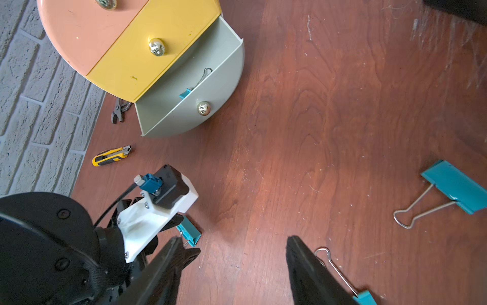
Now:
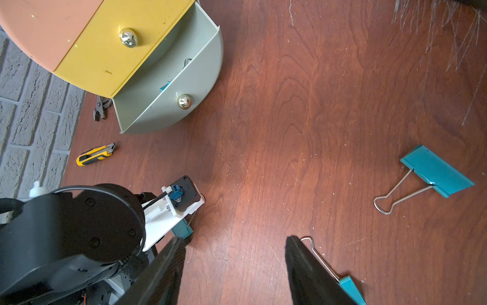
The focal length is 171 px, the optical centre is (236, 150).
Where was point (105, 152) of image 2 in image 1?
[121, 154]
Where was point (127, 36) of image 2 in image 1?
[156, 45]
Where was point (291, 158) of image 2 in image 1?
[307, 168]
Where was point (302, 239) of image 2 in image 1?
[318, 249]
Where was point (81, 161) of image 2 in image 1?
[96, 161]
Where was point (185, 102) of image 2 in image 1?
[204, 109]
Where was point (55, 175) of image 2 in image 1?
[69, 174]
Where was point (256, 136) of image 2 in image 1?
[272, 145]
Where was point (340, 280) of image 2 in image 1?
[358, 295]
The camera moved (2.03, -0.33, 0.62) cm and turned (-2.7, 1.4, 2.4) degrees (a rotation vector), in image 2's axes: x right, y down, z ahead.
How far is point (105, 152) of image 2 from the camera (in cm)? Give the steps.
Same point in image 1: (121, 154)
Lens distortion: small
Corrected for the turn = (121, 154) rotated by (2.7, -1.4, -2.4) degrees = (115, 151)
Parallax in x = 115 - 105 = 10 px
Pixels from centre = 115 - 236 = -121 px
Depth = (focal length × move right - pixels from centre × move ahead) / parallax = (171 × 2.03 - (-121) × 0.62) / 10 = (347.13 - (-75.02)) / 10 = 422.15 / 10 = 42.2 cm
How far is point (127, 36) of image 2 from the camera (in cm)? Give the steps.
Same point in image 1: (156, 45)
Lens distortion: small, but non-square pixels can throw off triangulation
Depth by eye ≈ 23.9 cm
